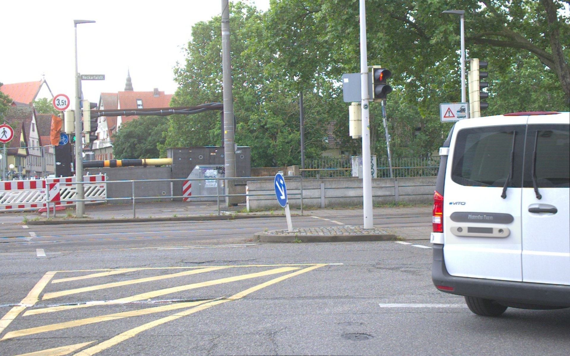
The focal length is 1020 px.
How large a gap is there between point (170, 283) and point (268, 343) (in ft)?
13.1

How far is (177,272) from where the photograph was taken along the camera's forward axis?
43.5 ft

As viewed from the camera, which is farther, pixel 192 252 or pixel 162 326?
pixel 192 252

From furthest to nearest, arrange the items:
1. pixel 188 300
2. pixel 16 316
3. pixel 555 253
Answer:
1. pixel 188 300
2. pixel 16 316
3. pixel 555 253

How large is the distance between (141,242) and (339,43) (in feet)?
57.8

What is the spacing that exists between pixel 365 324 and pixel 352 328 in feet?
0.88

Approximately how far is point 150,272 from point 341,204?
50.1 ft

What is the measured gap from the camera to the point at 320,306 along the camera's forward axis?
10531 mm

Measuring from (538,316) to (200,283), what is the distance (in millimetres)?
5068

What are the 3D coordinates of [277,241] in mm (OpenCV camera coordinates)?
(-97, 1112, 16992)

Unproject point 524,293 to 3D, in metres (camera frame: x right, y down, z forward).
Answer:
(1.90, 0.93, 8.01)

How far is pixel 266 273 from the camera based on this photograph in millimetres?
12962

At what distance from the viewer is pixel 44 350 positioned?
810 centimetres

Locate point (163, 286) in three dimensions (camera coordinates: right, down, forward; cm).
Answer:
(-140, 131, 1191)

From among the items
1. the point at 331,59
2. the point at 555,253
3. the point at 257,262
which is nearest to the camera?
the point at 555,253

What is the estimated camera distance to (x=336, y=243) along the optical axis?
1679 centimetres

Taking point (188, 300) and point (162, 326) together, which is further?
point (188, 300)

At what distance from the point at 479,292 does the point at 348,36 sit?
24.6 meters

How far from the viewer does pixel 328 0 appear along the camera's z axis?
31045 millimetres

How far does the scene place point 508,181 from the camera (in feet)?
26.8

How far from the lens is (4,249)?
17.6 m

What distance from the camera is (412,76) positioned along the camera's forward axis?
139 feet

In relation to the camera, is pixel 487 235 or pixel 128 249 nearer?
pixel 487 235
